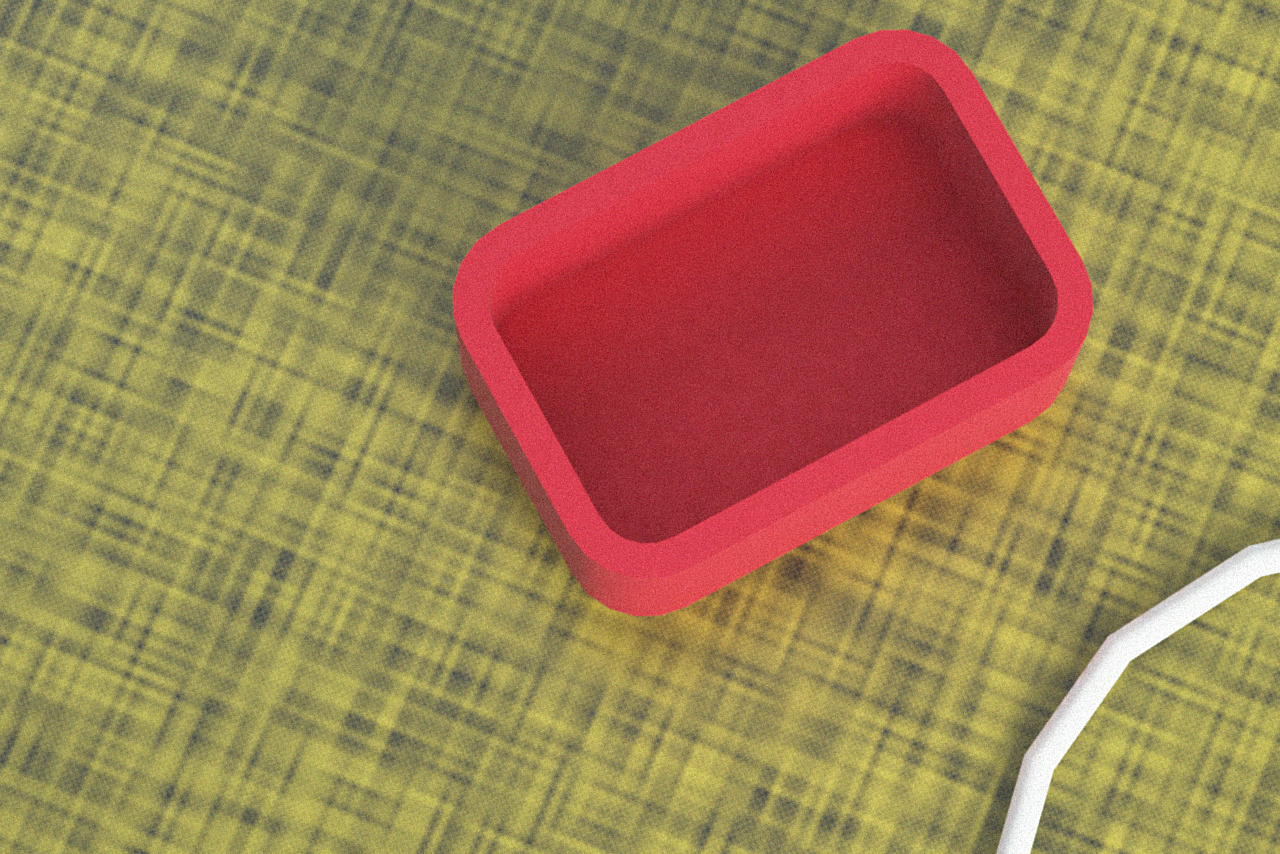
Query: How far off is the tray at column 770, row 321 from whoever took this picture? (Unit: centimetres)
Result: 75.3 cm.
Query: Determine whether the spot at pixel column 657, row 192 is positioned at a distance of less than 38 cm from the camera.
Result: No.
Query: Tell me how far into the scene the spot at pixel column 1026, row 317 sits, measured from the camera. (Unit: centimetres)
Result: 75.4 cm.
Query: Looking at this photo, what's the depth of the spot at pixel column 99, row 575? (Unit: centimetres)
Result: 74.6 cm.
